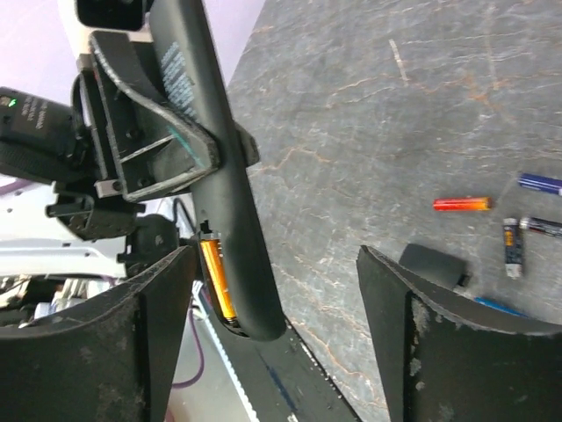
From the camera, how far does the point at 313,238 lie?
40.5 cm

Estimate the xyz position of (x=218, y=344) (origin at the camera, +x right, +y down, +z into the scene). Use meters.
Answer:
(-0.090, 0.194, 0.502)

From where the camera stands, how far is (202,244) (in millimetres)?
178

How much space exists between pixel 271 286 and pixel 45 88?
626 mm

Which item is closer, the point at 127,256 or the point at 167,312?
the point at 167,312

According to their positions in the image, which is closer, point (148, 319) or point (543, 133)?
point (148, 319)

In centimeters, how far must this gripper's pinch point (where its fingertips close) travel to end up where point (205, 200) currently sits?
4.8

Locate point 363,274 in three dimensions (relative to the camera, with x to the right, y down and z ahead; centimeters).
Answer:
(3.4, 2.6, 14.0)

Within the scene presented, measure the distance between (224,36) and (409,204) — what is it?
54.1cm

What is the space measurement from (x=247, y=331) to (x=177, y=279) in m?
0.06

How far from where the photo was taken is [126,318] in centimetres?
8.3

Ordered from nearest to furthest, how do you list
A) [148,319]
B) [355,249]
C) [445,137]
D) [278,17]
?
[148,319]
[445,137]
[355,249]
[278,17]

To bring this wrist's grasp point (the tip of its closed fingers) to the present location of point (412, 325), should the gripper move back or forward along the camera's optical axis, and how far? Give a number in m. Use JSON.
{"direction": "back", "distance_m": 0.059}

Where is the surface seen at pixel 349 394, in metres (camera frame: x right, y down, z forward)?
(0.067, 0.175, 0.326)

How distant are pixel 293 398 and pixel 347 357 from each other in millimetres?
88

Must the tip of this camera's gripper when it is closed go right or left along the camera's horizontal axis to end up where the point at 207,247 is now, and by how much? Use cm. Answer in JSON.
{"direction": "left", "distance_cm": 3.4}

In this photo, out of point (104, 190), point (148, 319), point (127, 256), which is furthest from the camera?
point (127, 256)

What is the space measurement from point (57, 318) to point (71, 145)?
0.739 feet

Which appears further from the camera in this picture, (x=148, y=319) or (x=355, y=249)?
(x=355, y=249)

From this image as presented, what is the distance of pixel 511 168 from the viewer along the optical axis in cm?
26.1

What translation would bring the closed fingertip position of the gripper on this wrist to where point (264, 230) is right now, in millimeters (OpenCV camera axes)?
(-18, 9, 331)

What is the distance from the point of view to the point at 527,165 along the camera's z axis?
254mm

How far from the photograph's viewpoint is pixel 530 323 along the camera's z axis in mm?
67

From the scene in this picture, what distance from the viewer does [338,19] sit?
1.496 ft

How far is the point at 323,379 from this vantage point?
35.2 centimetres

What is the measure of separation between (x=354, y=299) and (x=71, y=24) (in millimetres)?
319

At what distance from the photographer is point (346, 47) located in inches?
17.02
